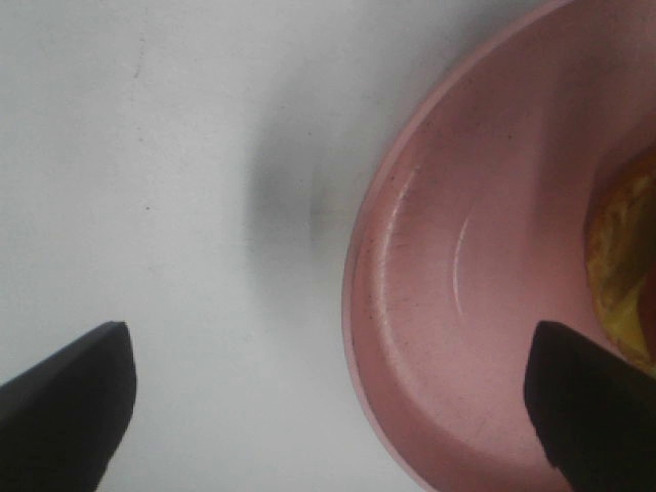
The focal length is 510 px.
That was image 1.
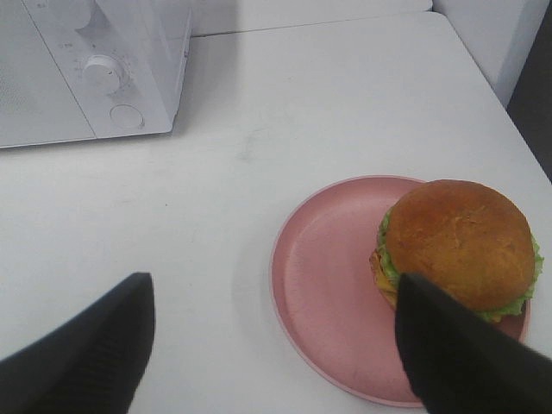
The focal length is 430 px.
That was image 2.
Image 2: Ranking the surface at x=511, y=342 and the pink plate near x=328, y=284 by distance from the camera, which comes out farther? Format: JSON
{"value": "pink plate near x=328, y=284"}

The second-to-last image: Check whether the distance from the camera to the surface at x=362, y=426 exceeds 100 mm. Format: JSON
{"value": true}

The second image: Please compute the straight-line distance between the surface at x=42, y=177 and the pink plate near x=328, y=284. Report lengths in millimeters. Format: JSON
{"value_mm": 360}

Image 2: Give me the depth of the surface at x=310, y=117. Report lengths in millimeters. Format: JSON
{"value_mm": 542}

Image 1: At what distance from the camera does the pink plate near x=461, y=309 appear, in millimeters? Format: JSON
{"value_mm": 195}

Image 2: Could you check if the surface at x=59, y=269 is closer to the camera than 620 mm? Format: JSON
{"value": true}

